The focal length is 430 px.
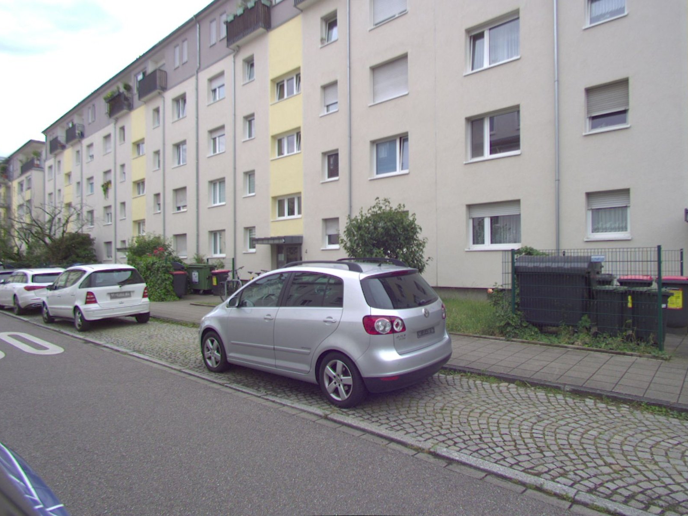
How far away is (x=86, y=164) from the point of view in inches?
1490

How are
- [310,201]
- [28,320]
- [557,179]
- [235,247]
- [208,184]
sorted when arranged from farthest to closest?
[208,184] > [235,247] > [310,201] > [28,320] > [557,179]

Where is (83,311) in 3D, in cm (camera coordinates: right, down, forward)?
(-624, 125, 1053)

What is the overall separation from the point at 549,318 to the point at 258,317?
16.2 ft

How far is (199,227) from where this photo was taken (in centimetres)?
2467

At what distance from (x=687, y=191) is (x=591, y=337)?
5.67m

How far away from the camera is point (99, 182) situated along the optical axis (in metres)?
35.4

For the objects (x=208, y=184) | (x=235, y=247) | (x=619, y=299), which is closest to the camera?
(x=619, y=299)

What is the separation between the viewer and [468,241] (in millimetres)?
13505

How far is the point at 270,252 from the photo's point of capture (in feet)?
66.5

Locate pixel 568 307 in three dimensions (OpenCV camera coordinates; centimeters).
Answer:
(376, 81, 704)

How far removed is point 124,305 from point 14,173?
59.3m

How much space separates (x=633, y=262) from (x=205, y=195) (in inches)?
814

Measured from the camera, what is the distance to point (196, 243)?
24.7 m

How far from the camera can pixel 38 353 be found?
8024 millimetres

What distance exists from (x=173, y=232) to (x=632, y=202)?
24173 mm

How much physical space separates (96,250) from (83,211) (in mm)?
4531

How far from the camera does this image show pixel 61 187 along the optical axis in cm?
4268

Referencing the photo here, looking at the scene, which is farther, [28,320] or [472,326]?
[28,320]

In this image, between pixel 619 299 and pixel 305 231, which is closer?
pixel 619 299

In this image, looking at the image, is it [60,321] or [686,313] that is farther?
[60,321]

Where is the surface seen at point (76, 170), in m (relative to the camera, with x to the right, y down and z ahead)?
(-24.12, -7.62, 39.61)

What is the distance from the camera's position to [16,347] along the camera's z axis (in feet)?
28.3
